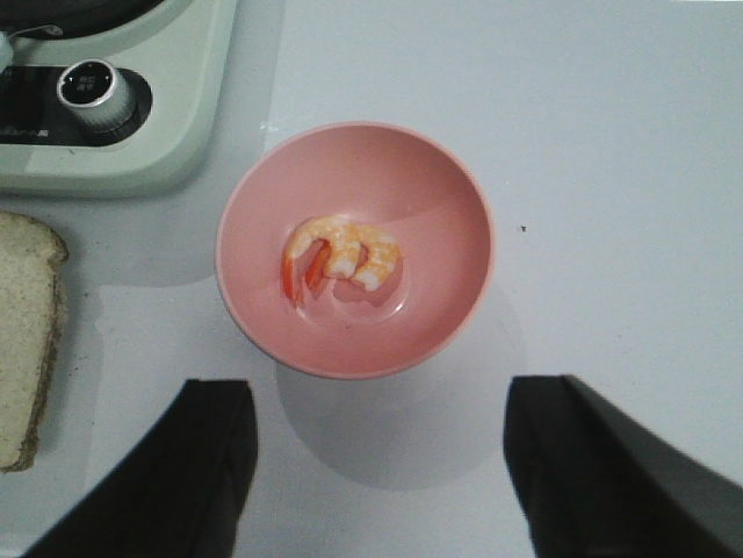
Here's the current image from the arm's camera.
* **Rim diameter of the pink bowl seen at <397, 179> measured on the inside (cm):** 12.7
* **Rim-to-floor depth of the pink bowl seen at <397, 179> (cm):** 5.1
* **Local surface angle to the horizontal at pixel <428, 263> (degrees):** 38
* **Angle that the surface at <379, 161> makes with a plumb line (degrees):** 26
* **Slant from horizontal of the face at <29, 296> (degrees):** 3
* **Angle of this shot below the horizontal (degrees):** 69
